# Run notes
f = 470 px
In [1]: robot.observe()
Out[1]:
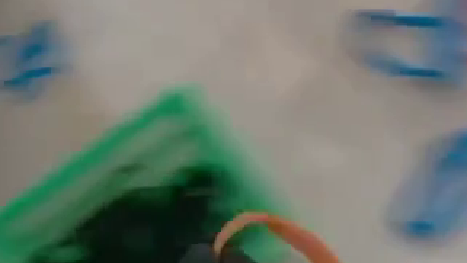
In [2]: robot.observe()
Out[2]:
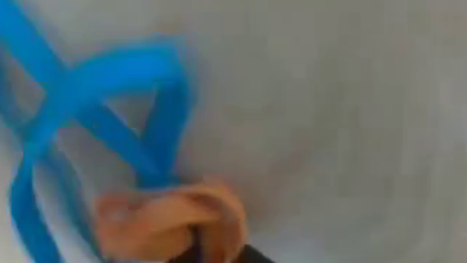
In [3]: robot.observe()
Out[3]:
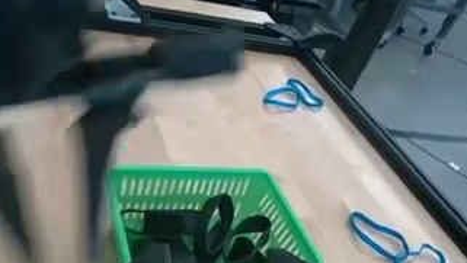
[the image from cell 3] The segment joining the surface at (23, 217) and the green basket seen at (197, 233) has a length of 7.6 inches.
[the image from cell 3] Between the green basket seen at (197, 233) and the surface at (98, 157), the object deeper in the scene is the green basket seen at (197, 233).
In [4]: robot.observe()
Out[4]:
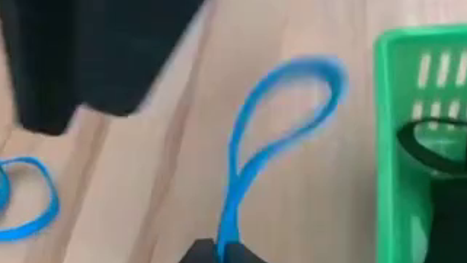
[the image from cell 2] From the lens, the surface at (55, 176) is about 4.1 inches away.
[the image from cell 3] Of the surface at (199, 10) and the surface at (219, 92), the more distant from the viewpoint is the surface at (199, 10).
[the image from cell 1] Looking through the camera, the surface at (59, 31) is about 16.9 inches away.
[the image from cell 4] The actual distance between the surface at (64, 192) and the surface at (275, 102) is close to 4.9 inches.
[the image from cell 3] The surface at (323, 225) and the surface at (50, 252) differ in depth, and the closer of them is the surface at (50, 252).
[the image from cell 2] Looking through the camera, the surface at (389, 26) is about 2.9 inches away.
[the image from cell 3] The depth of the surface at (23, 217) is 7.9 inches.
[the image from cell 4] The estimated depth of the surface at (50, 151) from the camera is 10.6 inches.
